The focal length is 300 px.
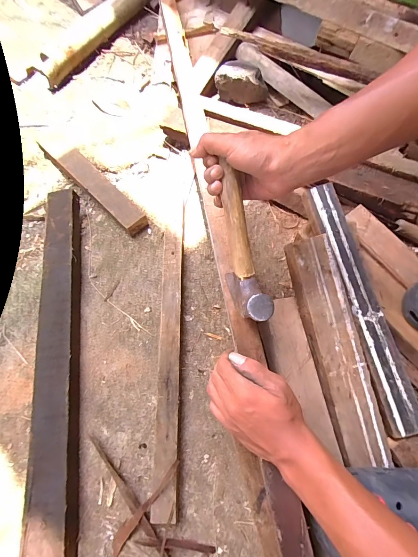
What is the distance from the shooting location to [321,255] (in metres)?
0.440

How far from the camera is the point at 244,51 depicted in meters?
0.729

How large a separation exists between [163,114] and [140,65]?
0.682 feet

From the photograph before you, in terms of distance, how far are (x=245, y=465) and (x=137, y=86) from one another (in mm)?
876

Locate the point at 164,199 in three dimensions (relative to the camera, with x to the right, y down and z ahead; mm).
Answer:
(-95, -167, 641)

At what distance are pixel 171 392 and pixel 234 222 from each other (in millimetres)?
272

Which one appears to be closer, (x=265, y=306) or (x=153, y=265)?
(x=265, y=306)

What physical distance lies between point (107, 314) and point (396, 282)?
1.614 ft

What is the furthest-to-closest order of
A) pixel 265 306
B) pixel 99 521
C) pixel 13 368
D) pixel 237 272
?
1. pixel 13 368
2. pixel 99 521
3. pixel 237 272
4. pixel 265 306

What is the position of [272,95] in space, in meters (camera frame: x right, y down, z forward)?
(0.150, -0.434, 0.720)

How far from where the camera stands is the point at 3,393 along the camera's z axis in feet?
1.598

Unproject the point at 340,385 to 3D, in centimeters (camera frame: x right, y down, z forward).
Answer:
(18.0, 14.7, 41.6)

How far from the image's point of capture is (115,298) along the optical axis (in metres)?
0.548

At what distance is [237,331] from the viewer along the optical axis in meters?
0.416

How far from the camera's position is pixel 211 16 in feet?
2.648

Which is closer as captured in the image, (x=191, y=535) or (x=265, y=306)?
(x=265, y=306)

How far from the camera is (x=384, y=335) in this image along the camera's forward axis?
0.455 m

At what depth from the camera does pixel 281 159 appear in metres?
0.319

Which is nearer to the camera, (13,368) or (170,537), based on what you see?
(170,537)

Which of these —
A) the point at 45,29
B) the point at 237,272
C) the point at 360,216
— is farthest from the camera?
the point at 45,29

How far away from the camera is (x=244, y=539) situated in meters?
0.404

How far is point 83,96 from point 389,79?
2.454ft

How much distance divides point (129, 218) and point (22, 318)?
26.2 centimetres
